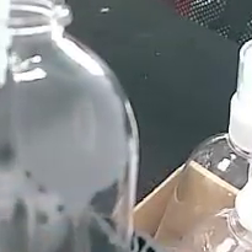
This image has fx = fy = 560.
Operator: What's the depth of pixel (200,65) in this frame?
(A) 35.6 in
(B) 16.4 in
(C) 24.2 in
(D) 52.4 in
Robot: B
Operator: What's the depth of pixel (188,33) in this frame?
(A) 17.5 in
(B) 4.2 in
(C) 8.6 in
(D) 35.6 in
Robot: A
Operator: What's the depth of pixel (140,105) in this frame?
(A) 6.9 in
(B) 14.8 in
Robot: B
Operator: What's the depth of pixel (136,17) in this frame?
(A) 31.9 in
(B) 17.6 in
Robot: B
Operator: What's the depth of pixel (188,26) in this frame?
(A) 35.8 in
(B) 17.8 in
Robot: B
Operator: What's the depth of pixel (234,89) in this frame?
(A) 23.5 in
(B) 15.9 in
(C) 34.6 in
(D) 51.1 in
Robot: B
